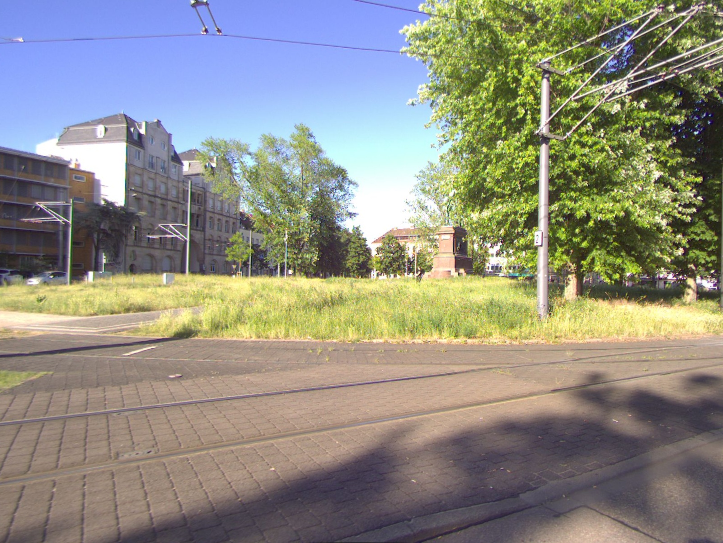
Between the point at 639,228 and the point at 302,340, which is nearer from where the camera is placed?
the point at 302,340

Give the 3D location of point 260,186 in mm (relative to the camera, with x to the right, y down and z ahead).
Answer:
(-13023, -10500, 57653)

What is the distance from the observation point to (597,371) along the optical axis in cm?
707

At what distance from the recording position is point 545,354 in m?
8.44

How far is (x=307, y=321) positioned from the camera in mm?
10591

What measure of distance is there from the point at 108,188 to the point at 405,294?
213 feet

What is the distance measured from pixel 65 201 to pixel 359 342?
63.4 metres

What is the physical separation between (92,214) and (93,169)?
508 inches

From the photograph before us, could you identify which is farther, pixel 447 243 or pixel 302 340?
pixel 447 243

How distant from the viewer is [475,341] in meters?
9.77

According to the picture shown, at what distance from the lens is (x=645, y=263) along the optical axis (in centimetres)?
1496

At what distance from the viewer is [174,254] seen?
7721 centimetres

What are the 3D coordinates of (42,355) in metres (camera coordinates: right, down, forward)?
(-4.96, 1.26, 6.90)

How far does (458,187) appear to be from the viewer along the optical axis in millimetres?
18462

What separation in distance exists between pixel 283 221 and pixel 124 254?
2568 centimetres

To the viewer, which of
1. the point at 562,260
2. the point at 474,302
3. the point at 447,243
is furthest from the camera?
the point at 447,243

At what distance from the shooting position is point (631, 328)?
11.9 metres

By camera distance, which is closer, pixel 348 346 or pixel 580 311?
pixel 348 346

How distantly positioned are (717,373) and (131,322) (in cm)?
1216

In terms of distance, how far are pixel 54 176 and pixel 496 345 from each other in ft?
233

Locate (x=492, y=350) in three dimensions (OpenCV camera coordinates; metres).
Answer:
(2.56, 1.49, 8.69)

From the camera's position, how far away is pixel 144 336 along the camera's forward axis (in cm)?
942

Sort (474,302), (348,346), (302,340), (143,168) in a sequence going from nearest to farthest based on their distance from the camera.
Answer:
(348,346)
(302,340)
(474,302)
(143,168)
